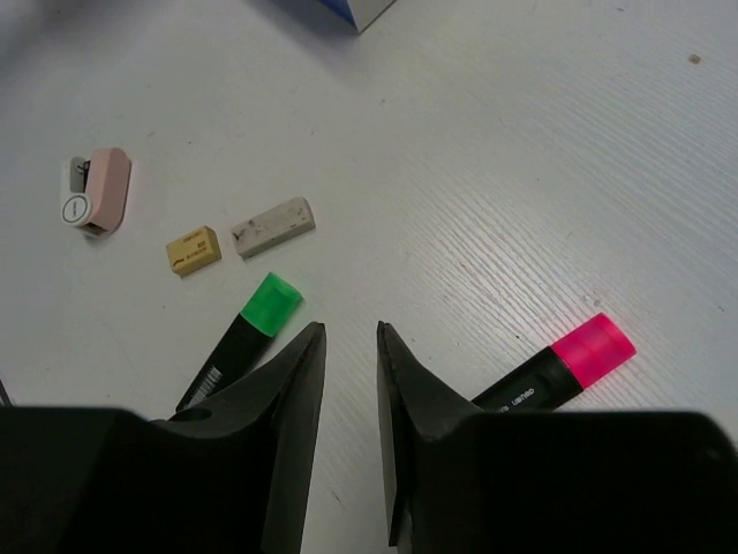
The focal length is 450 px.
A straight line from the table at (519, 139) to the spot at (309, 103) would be 14.9 cm long.
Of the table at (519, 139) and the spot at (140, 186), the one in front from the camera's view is the table at (519, 139).
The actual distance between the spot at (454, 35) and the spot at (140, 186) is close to 25.6 cm.
